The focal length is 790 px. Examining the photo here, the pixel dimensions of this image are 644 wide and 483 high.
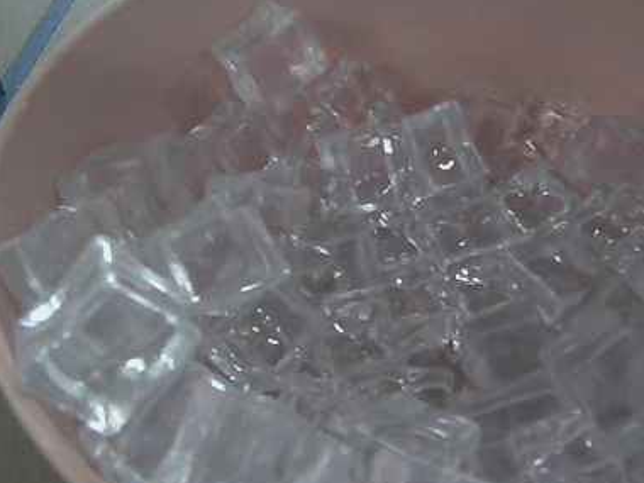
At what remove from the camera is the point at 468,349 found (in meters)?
0.181

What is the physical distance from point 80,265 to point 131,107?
6.0cm

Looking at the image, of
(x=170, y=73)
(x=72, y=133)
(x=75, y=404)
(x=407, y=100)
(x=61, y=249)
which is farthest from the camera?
(x=407, y=100)

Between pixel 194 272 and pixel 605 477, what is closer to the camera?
pixel 605 477

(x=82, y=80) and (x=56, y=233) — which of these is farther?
(x=82, y=80)

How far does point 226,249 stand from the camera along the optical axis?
7.21 inches

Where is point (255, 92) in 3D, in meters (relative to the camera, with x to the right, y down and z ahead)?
(-0.019, -0.042, 0.223)

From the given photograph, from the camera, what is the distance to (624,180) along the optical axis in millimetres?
217

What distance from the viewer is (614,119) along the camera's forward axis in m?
0.223

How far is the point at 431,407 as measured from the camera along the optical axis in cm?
16.8

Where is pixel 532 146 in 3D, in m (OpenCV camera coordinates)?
(0.062, -0.028, 0.231)

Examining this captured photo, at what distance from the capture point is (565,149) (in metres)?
0.226

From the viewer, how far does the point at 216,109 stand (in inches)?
8.86

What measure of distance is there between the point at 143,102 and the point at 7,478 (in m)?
0.112

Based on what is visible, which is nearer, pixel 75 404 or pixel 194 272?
pixel 75 404

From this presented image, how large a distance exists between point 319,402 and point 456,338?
3.7 cm

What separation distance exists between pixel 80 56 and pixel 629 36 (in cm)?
15.2

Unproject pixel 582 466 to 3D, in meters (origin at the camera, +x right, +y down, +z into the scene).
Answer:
(0.052, 0.045, 0.158)

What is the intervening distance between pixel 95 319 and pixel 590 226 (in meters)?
0.121

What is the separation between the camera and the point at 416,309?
18.7 cm

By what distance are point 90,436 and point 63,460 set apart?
11 mm

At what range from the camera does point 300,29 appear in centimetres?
22.3

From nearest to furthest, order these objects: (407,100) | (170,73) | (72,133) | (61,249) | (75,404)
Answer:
(75,404), (61,249), (72,133), (170,73), (407,100)
